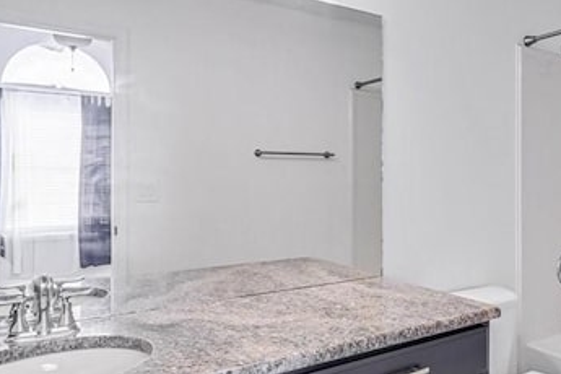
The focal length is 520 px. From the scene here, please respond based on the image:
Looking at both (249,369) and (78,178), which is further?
(78,178)

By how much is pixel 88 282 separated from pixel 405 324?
2.86 ft

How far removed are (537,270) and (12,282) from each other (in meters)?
2.22

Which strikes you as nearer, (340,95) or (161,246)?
(161,246)

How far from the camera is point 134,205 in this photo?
61.4 inches

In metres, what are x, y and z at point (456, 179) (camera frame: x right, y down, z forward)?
(0.77, -0.03, 2.20)

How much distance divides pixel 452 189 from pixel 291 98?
86 cm

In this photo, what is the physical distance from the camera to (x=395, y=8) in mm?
2027

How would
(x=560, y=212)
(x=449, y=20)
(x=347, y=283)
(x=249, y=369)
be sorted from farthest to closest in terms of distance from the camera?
(x=560, y=212)
(x=449, y=20)
(x=347, y=283)
(x=249, y=369)

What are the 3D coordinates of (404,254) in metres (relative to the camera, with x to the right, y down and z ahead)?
(0.50, 0.27, 2.05)

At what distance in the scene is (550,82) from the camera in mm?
2524

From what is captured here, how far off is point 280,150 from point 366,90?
0.44m

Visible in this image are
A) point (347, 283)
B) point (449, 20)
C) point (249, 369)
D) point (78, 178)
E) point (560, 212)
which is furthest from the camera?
point (560, 212)

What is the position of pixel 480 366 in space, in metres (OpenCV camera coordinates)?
(0.58, 0.52, 1.45)

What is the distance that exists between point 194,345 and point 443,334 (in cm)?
66

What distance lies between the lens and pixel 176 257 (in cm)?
161

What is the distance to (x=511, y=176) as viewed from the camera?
7.84ft

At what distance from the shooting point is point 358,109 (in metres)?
1.93

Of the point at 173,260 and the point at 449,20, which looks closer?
the point at 173,260

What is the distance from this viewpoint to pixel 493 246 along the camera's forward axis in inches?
91.5

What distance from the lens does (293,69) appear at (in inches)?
71.7

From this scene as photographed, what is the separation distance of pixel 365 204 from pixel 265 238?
1.40 feet

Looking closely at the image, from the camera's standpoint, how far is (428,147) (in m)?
2.12
